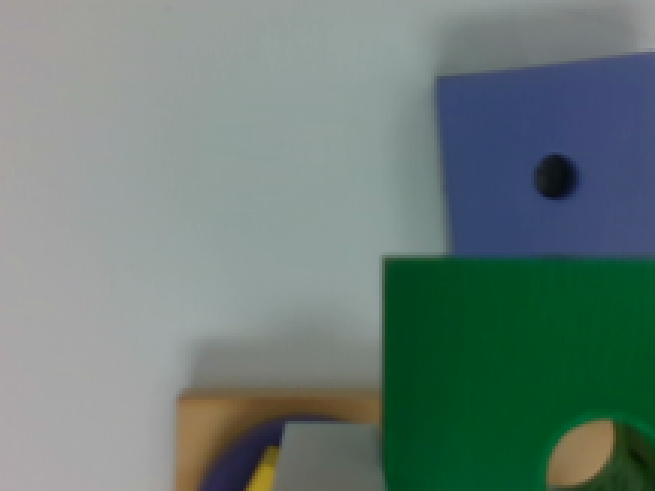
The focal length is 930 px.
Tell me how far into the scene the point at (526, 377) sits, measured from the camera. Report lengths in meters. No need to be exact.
0.11 meters.
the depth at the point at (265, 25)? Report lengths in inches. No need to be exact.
14 inches.
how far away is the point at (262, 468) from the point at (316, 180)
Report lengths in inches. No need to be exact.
4 inches.
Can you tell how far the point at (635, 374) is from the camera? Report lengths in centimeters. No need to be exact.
11 centimeters.
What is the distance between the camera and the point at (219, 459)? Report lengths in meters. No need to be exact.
0.34 meters.
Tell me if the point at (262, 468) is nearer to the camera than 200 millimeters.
No.
